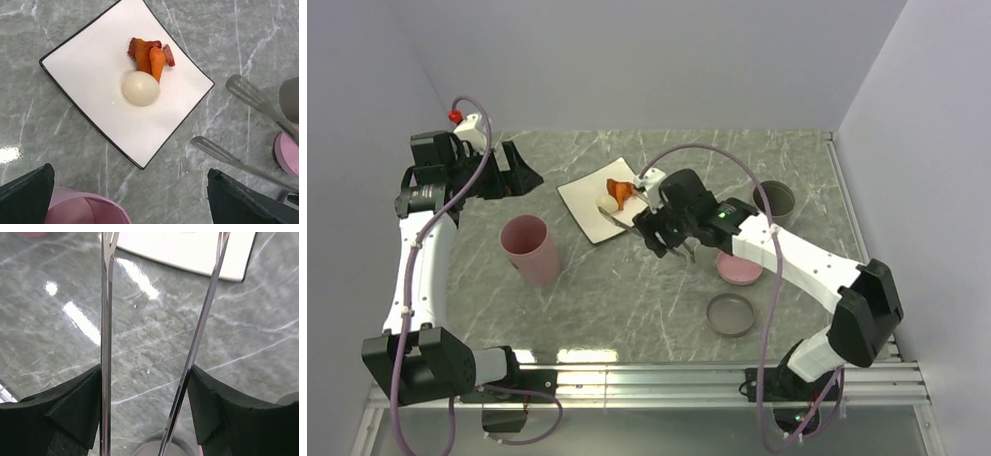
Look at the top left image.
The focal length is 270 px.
Depth estimate for the white square plate @ column 93, row 64, please. I need it in centimeters. A rough figure will do. Reply in plain English.
=> The z-distance from the camera to the white square plate @ column 93, row 64 is 41 cm.
What does the white ball @ column 141, row 88 measure across, in centimeters? A rough figure will do. Reply in plain English.
=> Measured across, the white ball @ column 141, row 88 comes to 6 cm.
